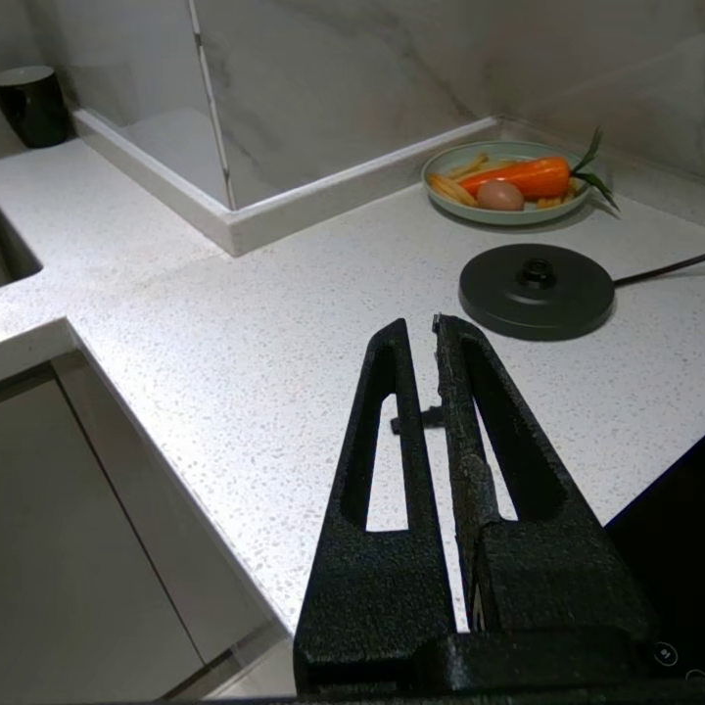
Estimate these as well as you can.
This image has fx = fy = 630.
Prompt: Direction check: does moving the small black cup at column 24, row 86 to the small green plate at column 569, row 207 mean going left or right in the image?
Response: right

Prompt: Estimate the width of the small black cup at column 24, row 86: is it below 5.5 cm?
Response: no

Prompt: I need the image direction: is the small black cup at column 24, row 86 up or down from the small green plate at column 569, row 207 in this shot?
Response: up

